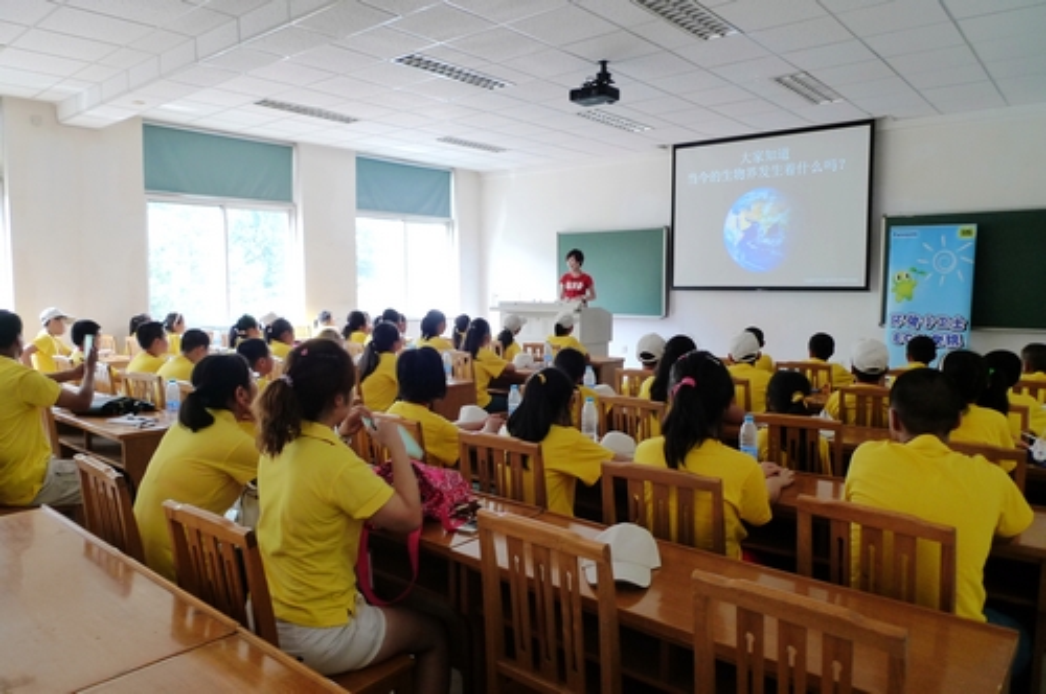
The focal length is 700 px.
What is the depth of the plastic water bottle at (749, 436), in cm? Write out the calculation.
Edges: (749, 413), (749, 455)
Real span ~ 18.6 cm
Span in the image = 455 - 413 = 42 px
Depth = focal length * real span / span in the image = 700 * 18.6 / 42 = 310.0 cm
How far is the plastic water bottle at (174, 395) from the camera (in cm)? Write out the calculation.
Edges: (171, 379), (173, 414)
Real span ~ 21.4 cm
Span in the image = sqrt((173 - 171)**2 + (414 - 379)**2) = 35 px
Depth = focal length * real span / span in the image = 700 * 21.4 / 35 = 428.0 cm
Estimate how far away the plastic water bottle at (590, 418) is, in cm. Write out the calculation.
Edges: (591, 395), (591, 438)
Real span ~ 23.2 cm
Span in the image = 438 - 395 = 43 px
Depth = focal length * real span / span in the image = 700 * 23.2 / 43 = 377.7 cm
